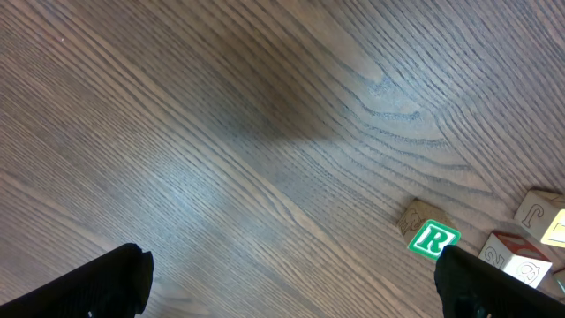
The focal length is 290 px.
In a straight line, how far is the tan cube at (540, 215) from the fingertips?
22.4 cm in a straight line.
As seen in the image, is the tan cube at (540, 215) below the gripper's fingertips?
No.
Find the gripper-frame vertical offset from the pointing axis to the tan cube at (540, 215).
Move 5.7 cm down.
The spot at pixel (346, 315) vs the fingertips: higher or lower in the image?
The spot at pixel (346, 315) is lower in the image.
